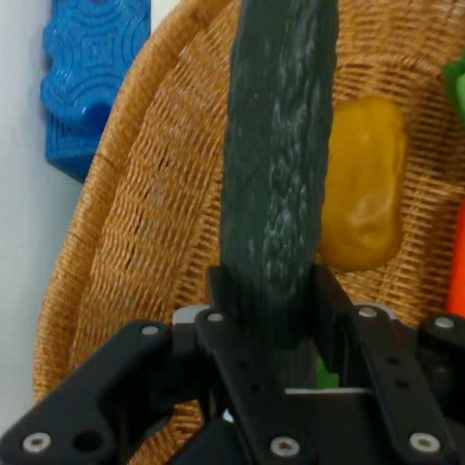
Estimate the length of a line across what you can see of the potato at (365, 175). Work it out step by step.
Real span ≈ 9.4 cm
Edge pixels: (358, 271), (372, 97)
Apparent span = √((372 - 358)² + (271 - 97)²) = 175 px
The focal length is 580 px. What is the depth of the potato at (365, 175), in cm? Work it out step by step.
Distance from the camera = focal length · real span / apparent span = 580 · 9.4 / 175 = 31.2 cm
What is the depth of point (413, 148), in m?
0.344
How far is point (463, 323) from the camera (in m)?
0.150
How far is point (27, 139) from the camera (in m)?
0.557
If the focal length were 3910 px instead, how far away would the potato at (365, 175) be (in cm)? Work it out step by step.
Distance from the camera = focal length · real span / apparent span = 3910 · 9.4 / 175 = 210.0 cm
